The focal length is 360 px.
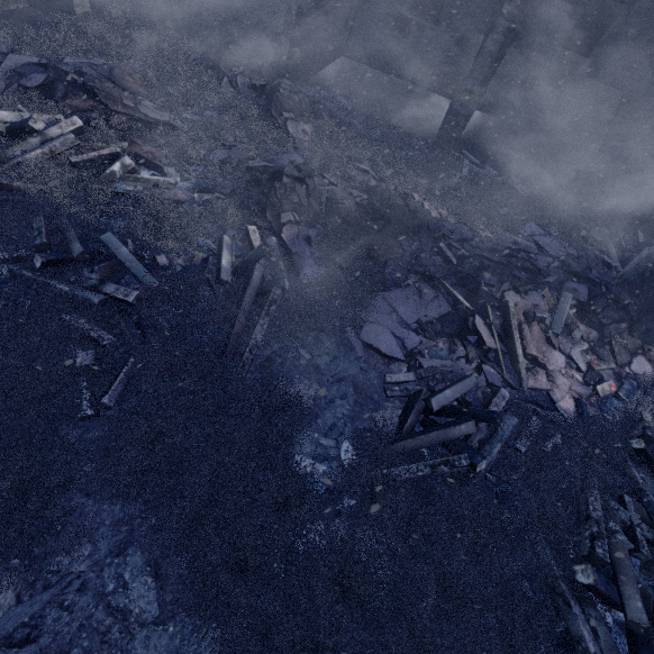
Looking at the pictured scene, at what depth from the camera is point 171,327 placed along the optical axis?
518 cm

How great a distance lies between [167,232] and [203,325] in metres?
2.00

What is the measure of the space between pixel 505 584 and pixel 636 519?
248cm

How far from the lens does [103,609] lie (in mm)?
3460

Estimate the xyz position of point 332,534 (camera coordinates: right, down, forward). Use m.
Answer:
(0.06, 2.48, 4.38)

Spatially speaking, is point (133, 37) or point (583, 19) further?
point (133, 37)

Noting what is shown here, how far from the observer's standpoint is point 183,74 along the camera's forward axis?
30.3 feet

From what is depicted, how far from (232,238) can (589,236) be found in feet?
33.8

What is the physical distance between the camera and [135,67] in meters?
8.68

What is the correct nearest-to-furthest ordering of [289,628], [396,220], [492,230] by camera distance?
[289,628], [396,220], [492,230]

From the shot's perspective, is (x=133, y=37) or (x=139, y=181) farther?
(x=133, y=37)

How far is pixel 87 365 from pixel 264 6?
1766 cm

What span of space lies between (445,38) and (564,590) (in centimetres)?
1311

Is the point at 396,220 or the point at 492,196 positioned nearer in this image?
the point at 396,220

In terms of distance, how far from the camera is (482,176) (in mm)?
11483

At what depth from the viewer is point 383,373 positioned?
598 cm

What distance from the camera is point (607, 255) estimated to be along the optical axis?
10681 millimetres

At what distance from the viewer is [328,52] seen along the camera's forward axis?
36.3ft

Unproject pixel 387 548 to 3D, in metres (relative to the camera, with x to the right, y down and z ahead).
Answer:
(0.72, 2.66, 4.40)

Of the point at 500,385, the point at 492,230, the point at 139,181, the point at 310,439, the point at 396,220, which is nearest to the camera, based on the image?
the point at 310,439

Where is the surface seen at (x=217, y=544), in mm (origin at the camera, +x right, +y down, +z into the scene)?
(-1151, 2273, 3817)

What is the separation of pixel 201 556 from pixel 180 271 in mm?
3999

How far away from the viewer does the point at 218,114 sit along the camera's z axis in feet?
30.4
